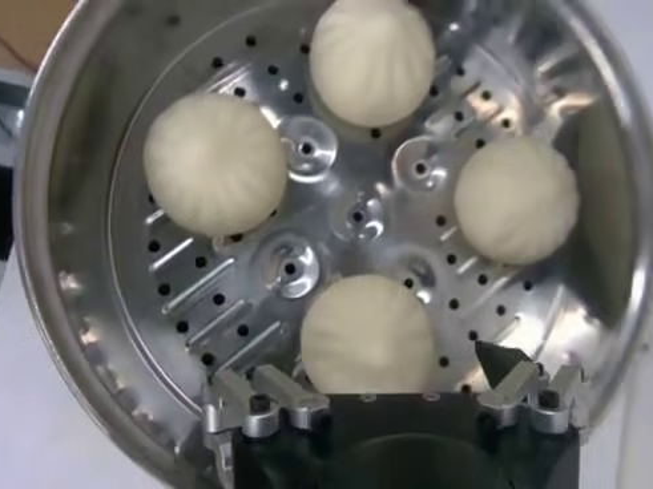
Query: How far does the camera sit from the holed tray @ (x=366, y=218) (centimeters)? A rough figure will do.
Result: 27
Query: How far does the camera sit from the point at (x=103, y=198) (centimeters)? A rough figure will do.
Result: 24
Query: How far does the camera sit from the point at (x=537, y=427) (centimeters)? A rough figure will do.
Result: 14
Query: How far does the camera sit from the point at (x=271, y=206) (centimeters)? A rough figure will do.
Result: 24
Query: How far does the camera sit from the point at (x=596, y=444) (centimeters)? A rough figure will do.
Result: 40
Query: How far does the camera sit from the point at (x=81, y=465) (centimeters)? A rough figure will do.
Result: 39
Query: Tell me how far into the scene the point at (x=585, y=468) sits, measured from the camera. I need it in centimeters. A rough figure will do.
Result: 40
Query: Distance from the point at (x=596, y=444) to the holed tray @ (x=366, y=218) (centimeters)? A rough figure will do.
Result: 35
